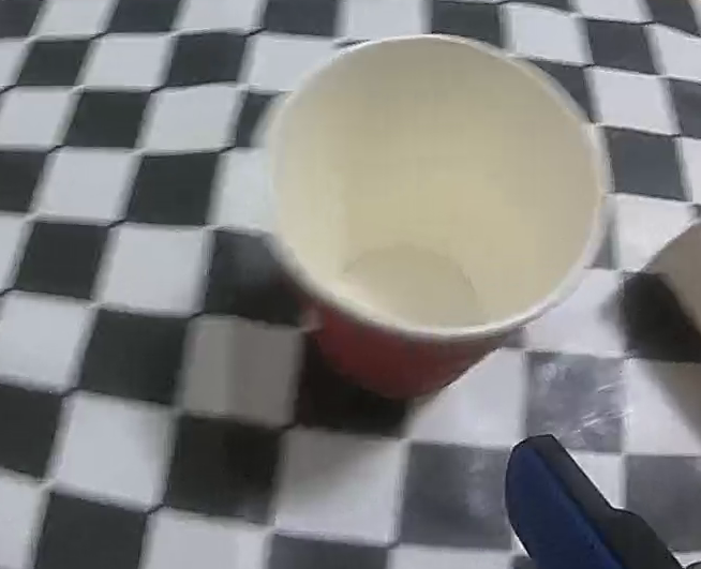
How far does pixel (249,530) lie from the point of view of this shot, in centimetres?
Depth: 23.8 centimetres.
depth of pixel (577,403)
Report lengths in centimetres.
Somewhere near 26.3 centimetres.
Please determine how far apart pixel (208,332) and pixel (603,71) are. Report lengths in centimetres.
Close to 25.4 centimetres.
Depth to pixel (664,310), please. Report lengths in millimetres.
Pixel (664,310) sits about 282 millimetres away.
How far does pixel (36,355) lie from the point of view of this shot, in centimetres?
Pixel (36,355) sits about 26.3 centimetres away.
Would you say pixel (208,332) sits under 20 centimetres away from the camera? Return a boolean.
False
